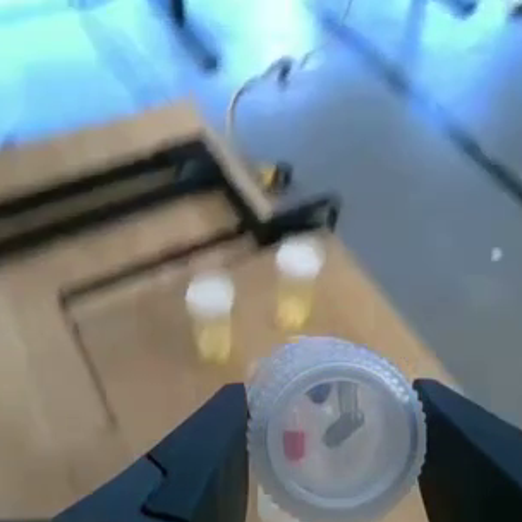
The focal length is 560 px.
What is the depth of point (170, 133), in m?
0.711
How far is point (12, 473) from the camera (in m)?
0.454
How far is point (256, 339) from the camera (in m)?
0.370
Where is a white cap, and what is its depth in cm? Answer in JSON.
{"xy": [208, 297], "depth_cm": 31.2}
